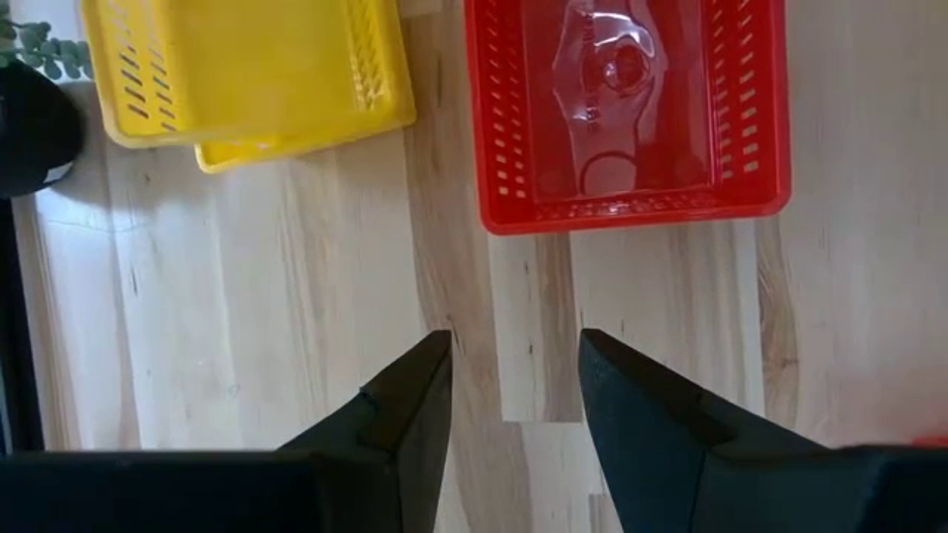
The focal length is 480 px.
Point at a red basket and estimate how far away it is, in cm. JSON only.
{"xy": [630, 88], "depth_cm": 24.0}
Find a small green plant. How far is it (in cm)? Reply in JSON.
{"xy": [57, 57], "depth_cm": 30.0}
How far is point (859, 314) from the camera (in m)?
0.22
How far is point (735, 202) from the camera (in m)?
0.20
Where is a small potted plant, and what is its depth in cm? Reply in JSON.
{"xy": [40, 120], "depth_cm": 30.2}
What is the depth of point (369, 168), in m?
0.28
